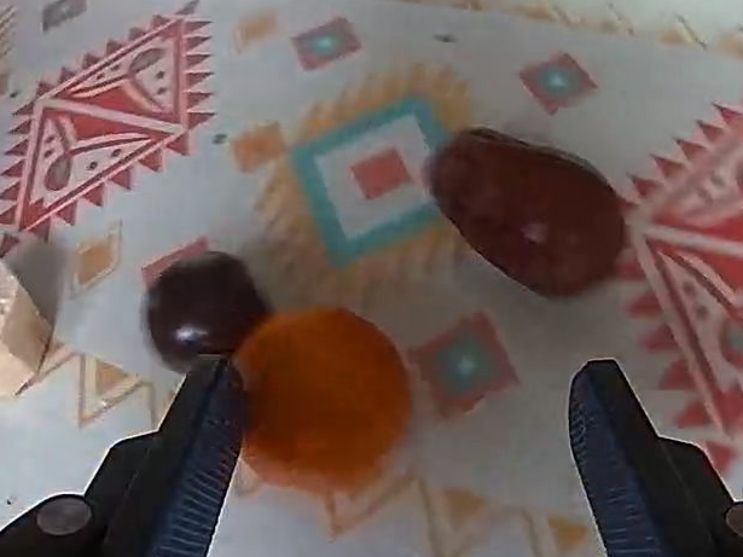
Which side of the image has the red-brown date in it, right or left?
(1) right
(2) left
(1) right
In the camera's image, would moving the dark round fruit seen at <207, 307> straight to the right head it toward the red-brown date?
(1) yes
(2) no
(1) yes
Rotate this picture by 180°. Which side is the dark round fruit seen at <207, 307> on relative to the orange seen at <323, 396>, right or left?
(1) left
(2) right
(2) right
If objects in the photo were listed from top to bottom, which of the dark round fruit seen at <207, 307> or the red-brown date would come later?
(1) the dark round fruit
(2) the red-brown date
(1) the dark round fruit
